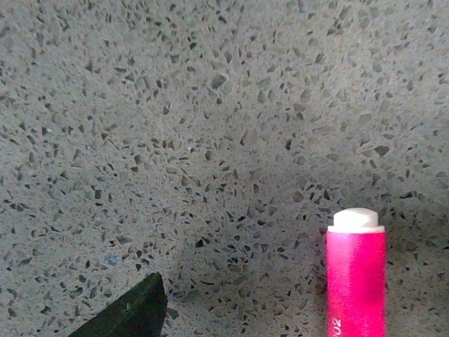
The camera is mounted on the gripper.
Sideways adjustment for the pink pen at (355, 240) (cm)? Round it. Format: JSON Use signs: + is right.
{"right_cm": 1}
